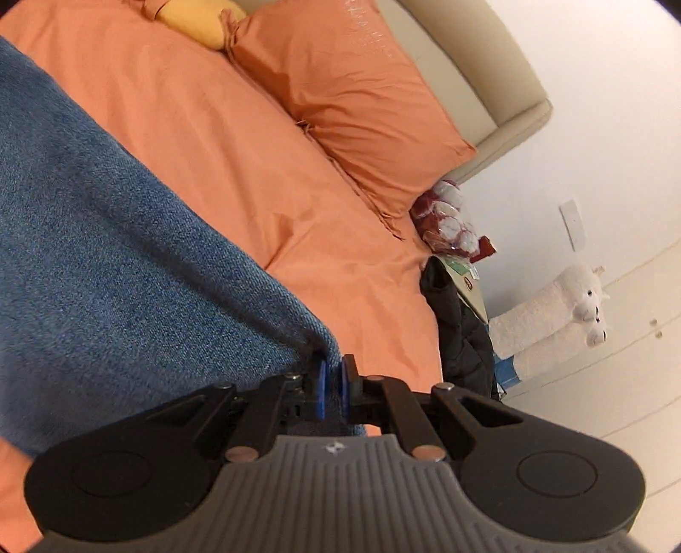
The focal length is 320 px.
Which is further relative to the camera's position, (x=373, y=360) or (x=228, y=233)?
(x=373, y=360)

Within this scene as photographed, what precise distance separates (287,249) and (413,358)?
27.1 cm

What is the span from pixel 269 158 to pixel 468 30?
0.726 m

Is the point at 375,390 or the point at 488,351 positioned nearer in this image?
the point at 375,390

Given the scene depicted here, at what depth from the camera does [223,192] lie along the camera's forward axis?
0.342 m

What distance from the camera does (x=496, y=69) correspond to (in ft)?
2.277

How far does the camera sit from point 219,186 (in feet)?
1.118

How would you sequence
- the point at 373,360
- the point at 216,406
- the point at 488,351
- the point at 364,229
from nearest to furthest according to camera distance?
the point at 216,406 < the point at 373,360 < the point at 364,229 < the point at 488,351

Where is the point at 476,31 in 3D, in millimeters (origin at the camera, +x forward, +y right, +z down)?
(613, 379, -724)

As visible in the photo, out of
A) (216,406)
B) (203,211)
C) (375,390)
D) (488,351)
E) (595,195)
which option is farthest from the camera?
(595,195)

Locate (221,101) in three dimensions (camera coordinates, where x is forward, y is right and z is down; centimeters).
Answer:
(40.4, -19.1, -28.9)

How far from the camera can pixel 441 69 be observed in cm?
70.9

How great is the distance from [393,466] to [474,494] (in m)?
0.016

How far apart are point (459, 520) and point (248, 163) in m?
0.438

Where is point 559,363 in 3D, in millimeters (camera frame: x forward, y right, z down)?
(1150, 975, 346)

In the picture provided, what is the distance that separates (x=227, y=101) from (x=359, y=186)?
32.3 centimetres

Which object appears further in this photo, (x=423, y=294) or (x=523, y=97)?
(x=523, y=97)

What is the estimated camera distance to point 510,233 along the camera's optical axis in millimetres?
1200

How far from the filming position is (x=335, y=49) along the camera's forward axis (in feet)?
1.649

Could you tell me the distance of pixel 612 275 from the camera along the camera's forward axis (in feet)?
4.500

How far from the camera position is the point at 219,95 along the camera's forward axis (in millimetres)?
406

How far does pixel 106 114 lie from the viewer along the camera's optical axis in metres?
0.241
